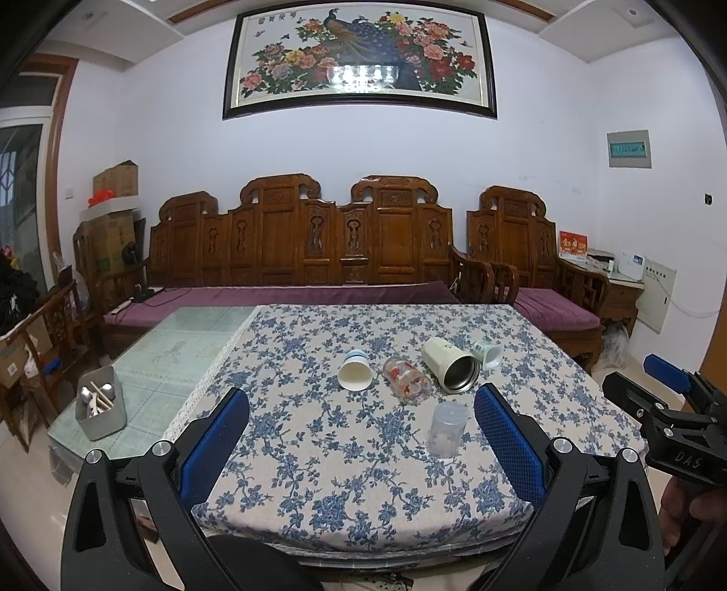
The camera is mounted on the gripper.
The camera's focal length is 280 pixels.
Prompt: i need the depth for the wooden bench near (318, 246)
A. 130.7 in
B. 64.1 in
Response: B

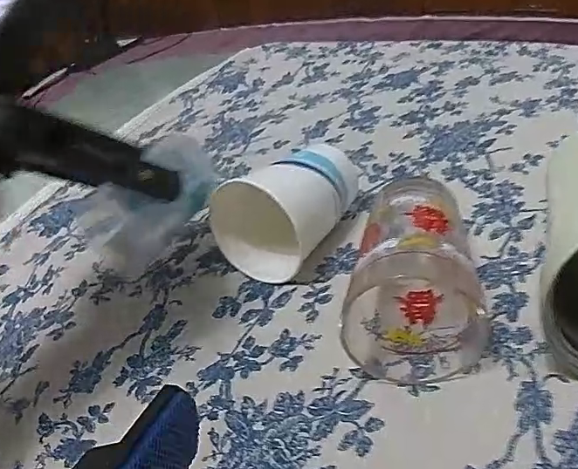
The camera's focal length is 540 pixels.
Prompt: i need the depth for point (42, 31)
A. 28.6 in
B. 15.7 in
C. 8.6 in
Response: C

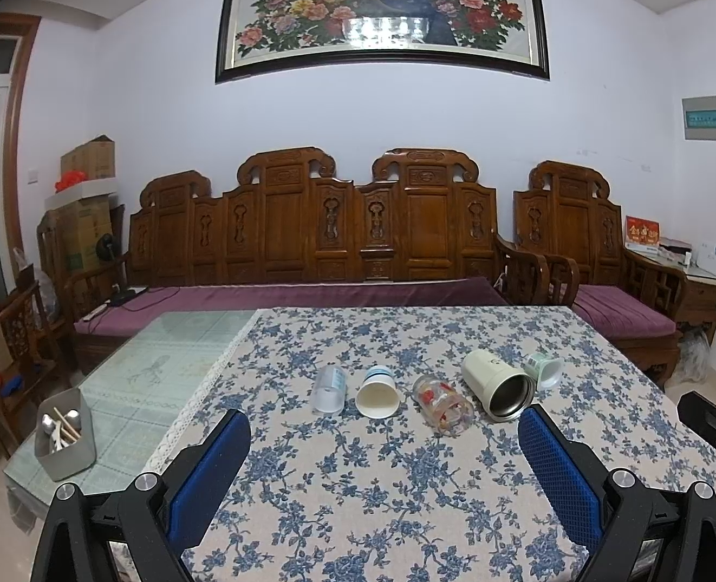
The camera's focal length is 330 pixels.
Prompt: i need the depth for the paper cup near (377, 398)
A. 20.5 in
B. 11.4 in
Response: A

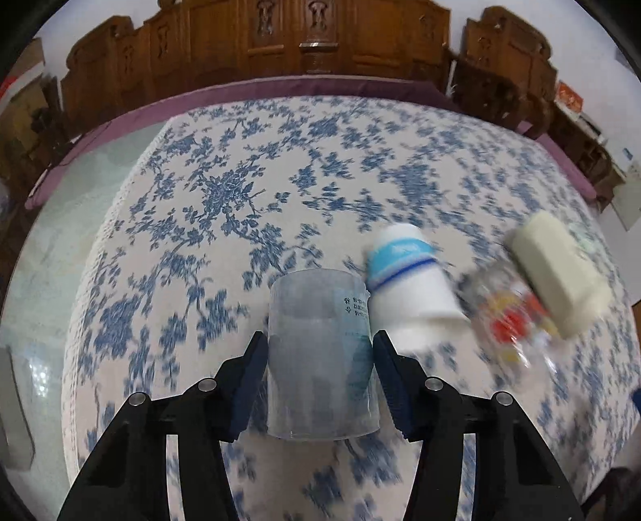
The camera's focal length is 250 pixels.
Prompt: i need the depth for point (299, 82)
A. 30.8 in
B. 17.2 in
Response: A

